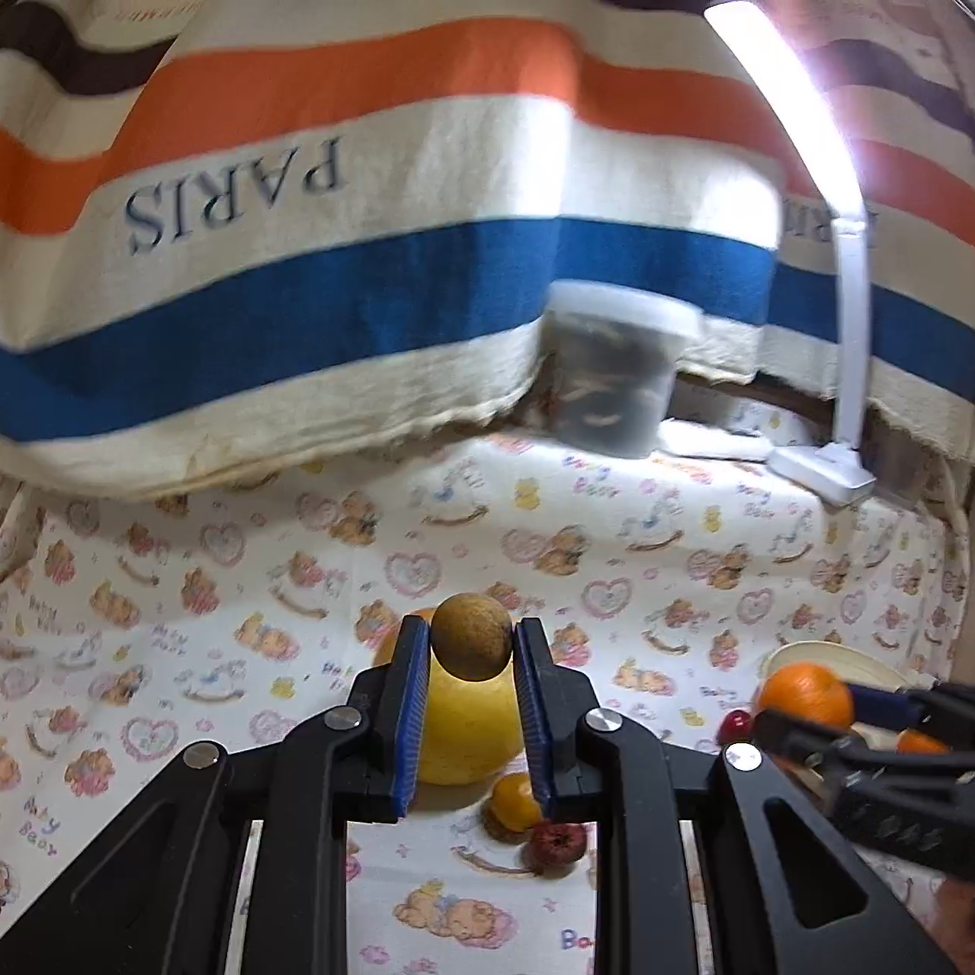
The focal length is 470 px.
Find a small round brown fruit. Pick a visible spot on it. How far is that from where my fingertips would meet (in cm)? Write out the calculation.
Where the fingertips would meet: at (464, 631), depth ≈ 13.1 cm
Small round brown fruit: at (469, 627), depth ≈ 11.8 cm
Ahead = object depth − fingertip depth = 11.8 − 13.1 = -1.3 cm
Right of the fingertips ≈ 0.1 cm
Down from the fingertips ≈ -0.4 cm
Distance = √(ahead² + right² + down²) = √((-1.3)² + 0.1² + (-0.4)²) = 1.4 cm
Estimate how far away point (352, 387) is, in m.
0.226
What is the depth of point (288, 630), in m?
0.296
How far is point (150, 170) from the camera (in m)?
0.148
